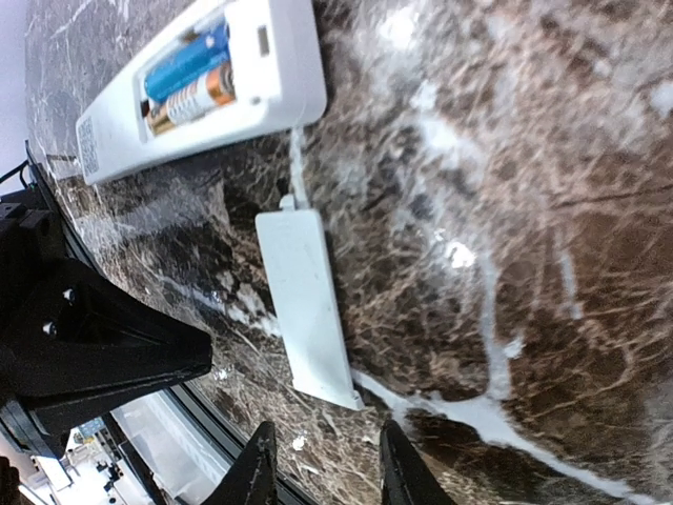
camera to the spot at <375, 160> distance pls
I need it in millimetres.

I'd estimate 76 mm.

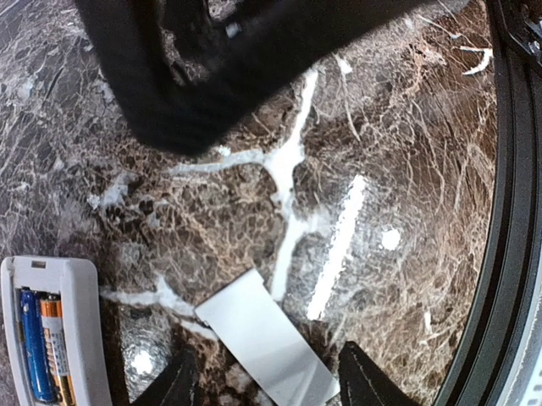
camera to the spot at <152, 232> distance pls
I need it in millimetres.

I'd estimate 101 mm.

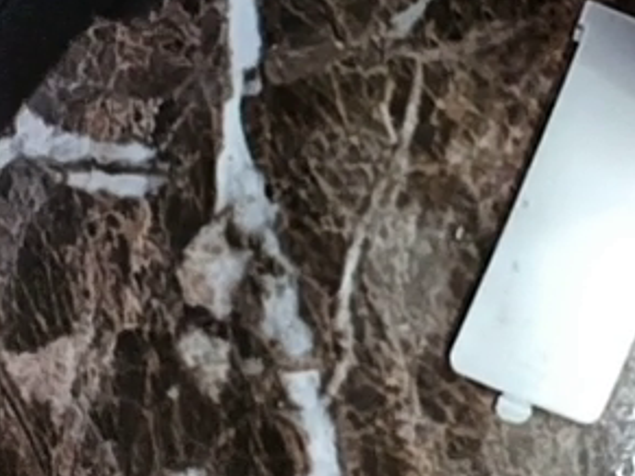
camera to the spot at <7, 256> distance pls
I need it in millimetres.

I'd estimate 123 mm.

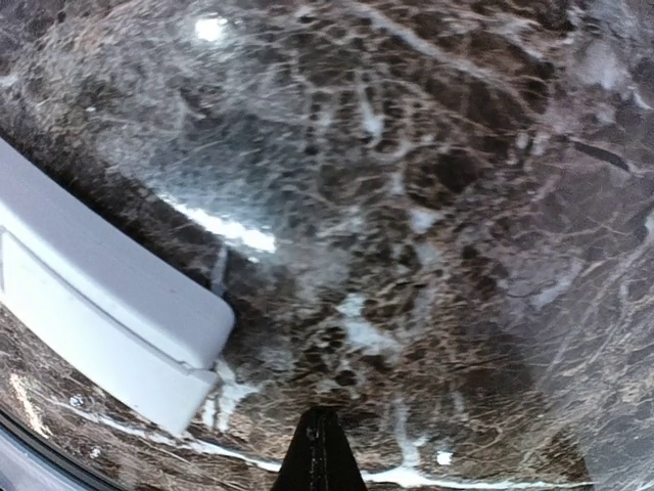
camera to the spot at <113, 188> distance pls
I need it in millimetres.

I'd estimate 74 mm.

